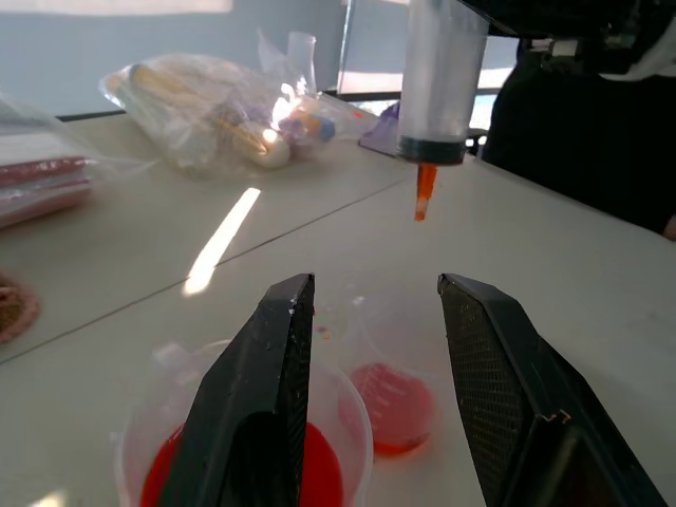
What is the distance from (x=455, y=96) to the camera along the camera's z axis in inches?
7.63

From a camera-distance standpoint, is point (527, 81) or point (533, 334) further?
point (527, 81)

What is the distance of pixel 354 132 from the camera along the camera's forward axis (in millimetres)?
707

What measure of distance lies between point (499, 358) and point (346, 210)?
46.1 centimetres

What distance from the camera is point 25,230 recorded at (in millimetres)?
388

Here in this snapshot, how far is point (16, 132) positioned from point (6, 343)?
0.796 ft

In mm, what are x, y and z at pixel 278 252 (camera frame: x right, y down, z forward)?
(-60, -2, 426)

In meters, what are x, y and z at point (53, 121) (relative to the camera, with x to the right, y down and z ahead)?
(-0.312, -0.147, 0.451)

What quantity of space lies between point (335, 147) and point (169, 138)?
0.908 ft

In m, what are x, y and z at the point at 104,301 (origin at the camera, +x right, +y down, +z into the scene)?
(-0.189, 0.038, 0.334)

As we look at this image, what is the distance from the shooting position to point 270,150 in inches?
21.50

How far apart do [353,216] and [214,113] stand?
0.221 metres

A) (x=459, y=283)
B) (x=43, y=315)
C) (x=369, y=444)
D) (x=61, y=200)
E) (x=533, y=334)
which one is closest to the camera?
(x=533, y=334)

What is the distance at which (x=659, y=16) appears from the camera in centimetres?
18.3

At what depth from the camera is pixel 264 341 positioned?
69 millimetres

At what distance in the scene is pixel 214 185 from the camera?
51.6cm

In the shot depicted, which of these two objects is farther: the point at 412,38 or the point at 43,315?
the point at 43,315

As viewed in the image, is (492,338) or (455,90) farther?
(455,90)

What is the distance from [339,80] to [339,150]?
1.858ft

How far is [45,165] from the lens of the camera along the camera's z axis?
0.384 meters

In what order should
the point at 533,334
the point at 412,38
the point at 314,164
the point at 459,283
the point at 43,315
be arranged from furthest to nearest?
the point at 314,164, the point at 43,315, the point at 412,38, the point at 459,283, the point at 533,334

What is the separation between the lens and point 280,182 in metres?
0.552

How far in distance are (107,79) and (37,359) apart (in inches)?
19.20
